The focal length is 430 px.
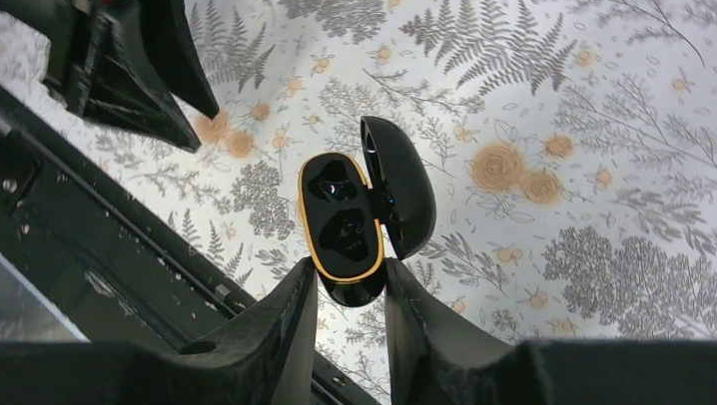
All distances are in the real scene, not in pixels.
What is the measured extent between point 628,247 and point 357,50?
0.995 feet

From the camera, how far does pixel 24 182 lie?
490 millimetres

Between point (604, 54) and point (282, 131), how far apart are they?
303 mm

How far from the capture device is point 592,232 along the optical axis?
36.7cm

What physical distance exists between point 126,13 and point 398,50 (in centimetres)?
25.3

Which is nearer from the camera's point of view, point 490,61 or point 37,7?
point 37,7

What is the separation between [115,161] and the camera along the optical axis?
1.561 feet

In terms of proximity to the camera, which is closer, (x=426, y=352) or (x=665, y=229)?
(x=426, y=352)

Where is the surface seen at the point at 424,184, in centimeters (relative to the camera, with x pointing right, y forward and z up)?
(1.9, 12.6, 0.5)

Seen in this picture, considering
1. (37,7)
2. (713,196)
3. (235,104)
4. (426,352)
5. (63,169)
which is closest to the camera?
(426,352)

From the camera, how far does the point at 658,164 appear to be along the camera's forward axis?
0.362 m

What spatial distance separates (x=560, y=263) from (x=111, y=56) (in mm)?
366

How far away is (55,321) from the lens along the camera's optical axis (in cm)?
46.8

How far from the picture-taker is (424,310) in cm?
9.5

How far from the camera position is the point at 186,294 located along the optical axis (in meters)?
0.439

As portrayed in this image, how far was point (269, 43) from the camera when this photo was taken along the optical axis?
45.1 centimetres

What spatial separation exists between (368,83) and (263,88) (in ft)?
0.363

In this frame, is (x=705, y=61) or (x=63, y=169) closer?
(x=705, y=61)

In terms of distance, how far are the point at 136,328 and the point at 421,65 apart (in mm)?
395

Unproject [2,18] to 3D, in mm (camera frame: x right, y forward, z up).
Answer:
(-442, 532, 229)

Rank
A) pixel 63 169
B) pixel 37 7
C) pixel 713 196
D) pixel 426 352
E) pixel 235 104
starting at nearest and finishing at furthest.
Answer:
pixel 426 352 < pixel 37 7 < pixel 713 196 < pixel 235 104 < pixel 63 169

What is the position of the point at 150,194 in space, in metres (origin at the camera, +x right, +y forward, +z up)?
(-0.225, 0.462, 0.009)

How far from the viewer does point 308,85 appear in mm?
436
